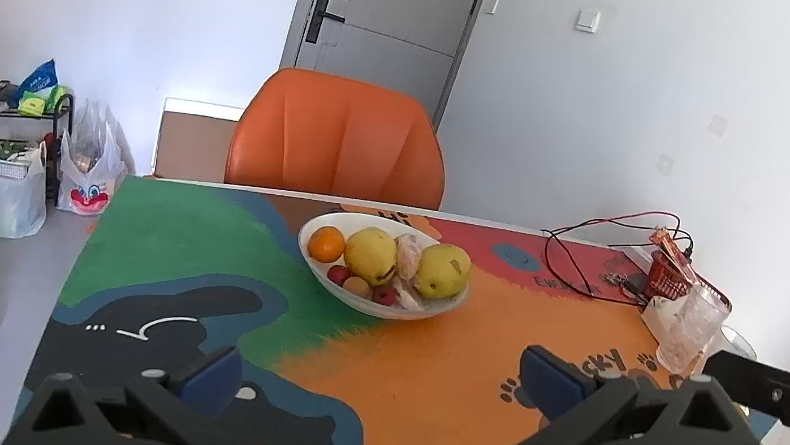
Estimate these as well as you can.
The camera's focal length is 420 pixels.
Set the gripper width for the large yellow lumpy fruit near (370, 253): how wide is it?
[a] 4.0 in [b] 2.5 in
b
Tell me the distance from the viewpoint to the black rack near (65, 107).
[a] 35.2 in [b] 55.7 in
b
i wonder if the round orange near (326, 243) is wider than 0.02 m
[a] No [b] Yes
b
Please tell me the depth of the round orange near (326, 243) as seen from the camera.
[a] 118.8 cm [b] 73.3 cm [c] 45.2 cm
c
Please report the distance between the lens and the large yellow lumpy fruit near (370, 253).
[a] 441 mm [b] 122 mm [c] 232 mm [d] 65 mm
a
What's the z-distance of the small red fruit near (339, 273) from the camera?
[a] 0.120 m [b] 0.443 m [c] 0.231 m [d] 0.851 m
b
